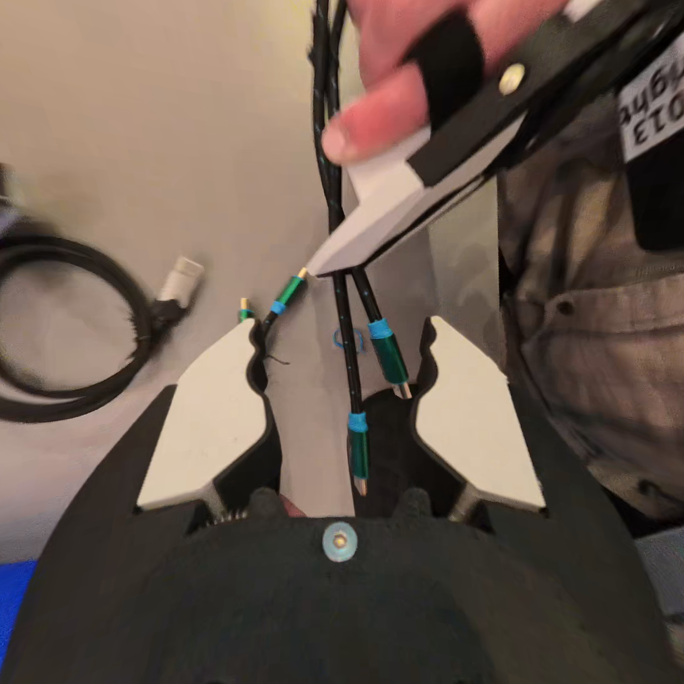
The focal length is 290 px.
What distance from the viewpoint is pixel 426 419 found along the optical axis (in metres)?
0.076

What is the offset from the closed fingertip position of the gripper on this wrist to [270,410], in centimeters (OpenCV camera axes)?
(-2.0, 2.9, -6.3)

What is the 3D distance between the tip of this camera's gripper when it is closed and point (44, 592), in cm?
11.9

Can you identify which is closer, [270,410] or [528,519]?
[528,519]

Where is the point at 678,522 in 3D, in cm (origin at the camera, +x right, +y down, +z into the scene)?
(33.7, 18.0, 28.7)

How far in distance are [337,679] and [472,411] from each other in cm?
6.0

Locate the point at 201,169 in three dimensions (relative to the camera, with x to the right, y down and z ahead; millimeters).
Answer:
(-109, -134, 223)

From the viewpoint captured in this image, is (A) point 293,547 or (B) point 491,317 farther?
(B) point 491,317

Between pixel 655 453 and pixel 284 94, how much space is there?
41.6 cm

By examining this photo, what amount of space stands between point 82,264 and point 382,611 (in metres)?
0.282

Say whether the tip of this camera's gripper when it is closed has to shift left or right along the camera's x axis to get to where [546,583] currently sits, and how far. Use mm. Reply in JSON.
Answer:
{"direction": "right", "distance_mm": 31}

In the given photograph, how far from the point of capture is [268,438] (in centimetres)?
7.1

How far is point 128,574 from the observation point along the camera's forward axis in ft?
0.158

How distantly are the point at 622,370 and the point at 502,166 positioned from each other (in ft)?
0.562

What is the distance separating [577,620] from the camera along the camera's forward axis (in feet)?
0.134

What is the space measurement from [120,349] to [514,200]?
393 mm

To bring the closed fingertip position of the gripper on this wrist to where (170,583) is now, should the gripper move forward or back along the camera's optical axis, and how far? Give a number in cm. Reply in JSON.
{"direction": "back", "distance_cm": 9.8}

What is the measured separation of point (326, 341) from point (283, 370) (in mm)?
45

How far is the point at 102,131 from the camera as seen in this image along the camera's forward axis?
0.697 feet

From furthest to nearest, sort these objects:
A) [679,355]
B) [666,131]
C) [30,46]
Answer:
[30,46], [679,355], [666,131]

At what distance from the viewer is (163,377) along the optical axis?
0.781 ft

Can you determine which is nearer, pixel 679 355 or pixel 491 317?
pixel 679 355

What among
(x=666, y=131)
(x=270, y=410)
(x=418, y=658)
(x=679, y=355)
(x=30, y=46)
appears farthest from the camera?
(x=30, y=46)

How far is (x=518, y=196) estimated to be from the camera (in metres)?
0.296

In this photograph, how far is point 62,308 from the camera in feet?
0.732

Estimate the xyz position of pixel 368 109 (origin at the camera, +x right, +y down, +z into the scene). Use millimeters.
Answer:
(10, -90, 111)

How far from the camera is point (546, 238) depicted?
25.9 cm
